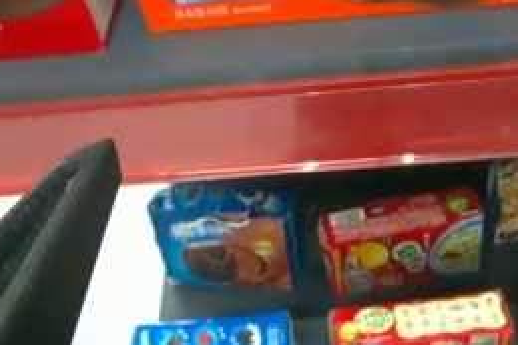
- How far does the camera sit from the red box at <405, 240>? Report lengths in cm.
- It's about 58.2 centimeters away.
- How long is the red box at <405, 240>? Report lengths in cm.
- I'd put the red box at <405, 240> at 14.5 centimeters.
